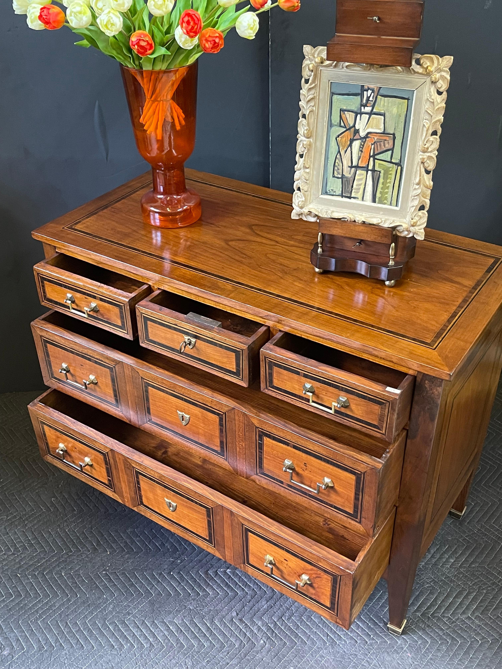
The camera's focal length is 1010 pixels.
Q: In this image, is the tapered wooden leg at (413,498) narrower than 0.11 m? (Y/N)
A: Y
Q: How much is the width of the carved white frame in m? No need to be exact.
A: 0.4 m
Q: How far is it from the wooden pedestal stand at (361,250) over to the amber glass vase at (165,140) in m? No need to be exact.
A: 0.6 m
Q: length the amber glass vase please
(Unit: m) No need to be exact.
A: 0.4 m
